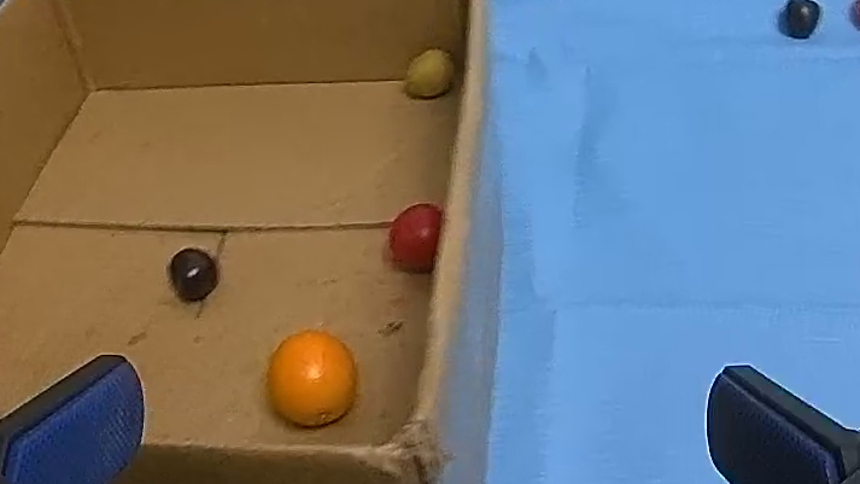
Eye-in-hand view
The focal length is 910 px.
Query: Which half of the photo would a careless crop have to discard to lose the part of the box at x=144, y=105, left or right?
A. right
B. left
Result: B.
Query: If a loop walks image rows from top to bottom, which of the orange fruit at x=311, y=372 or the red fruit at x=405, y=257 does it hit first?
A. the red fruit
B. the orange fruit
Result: A.
